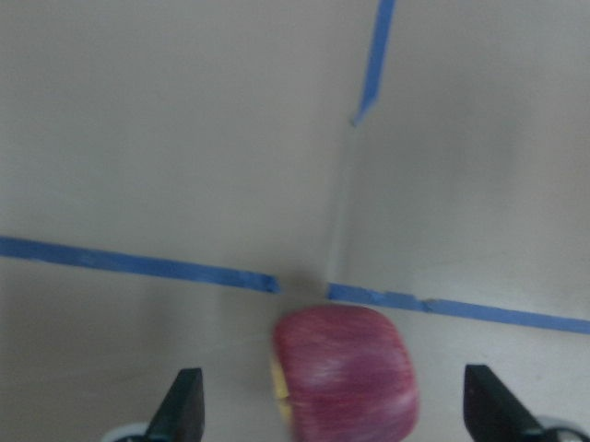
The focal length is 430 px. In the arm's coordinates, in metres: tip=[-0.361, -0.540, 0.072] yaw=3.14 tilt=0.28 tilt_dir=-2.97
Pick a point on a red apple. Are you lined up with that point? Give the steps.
Red apple: at (343, 356)
Where the gripper would land: (281, 316)
Gap right in the picture ≈ 0.022 m
Gap up in the picture ≈ -0.013 m
Picture right, in the arm's axes = (cos(yaw), sin(yaw)) = (cos(3.14), sin(3.14)) = (-1.000, 0.002)
Picture up, in the arm's axes = (-sin(yaw), cos(yaw)) = (-0.002, -1.000)
Move = gap right × picture right + gap up × picture up = 0.022 × (-1.000, 0.002) + (-0.013) × (-0.002, -1.000) = (-0.022, 0.013) m
New position = tip + move = (-0.361, -0.540) + (-0.022, 0.013) = (-0.383, -0.527) m
Distance to move = √((-0.022)² + 0.013²) = 0.026 m
Lined up (within 0.02 m)? 0.026 ≥ 0.02, so no
